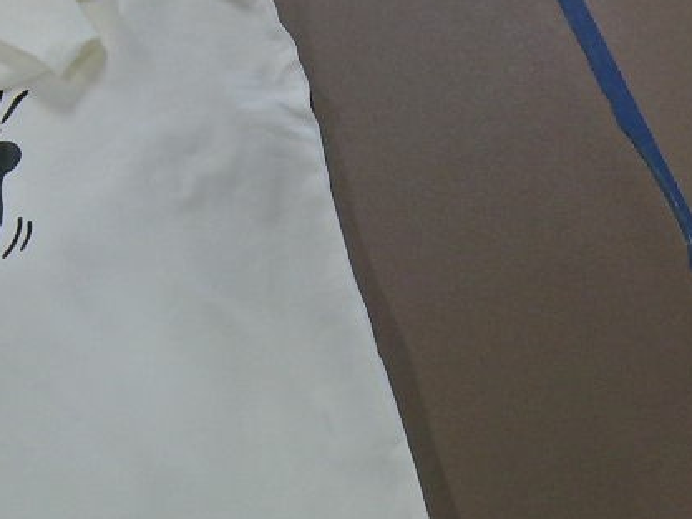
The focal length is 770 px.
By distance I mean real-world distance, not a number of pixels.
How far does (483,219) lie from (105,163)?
7.32 inches

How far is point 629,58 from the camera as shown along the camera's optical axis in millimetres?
320

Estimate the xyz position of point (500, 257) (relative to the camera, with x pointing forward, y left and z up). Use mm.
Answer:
(315, -64, 1)

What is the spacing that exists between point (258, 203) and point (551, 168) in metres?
0.130

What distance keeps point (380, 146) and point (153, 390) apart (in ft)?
0.485

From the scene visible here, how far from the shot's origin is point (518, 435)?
296mm

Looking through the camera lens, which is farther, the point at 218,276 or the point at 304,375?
the point at 218,276

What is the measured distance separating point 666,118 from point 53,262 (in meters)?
0.283

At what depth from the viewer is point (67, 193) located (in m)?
0.379

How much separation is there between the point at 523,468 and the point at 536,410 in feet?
0.075

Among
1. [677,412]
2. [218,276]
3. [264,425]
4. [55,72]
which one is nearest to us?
[677,412]

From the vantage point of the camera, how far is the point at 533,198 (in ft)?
1.040

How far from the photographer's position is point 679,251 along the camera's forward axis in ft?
0.972

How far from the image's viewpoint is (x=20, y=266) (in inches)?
14.80

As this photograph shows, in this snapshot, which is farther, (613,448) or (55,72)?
(55,72)

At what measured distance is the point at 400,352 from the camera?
1.043 ft

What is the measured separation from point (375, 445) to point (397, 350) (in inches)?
1.56

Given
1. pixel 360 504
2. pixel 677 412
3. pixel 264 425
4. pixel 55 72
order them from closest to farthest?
pixel 677 412
pixel 360 504
pixel 264 425
pixel 55 72

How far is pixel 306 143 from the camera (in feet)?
1.147

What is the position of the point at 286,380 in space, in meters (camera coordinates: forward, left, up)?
(0.326, 0.025, -0.052)

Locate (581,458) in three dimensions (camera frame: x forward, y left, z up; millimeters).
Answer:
(288, -90, -76)

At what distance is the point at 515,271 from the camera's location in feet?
1.024
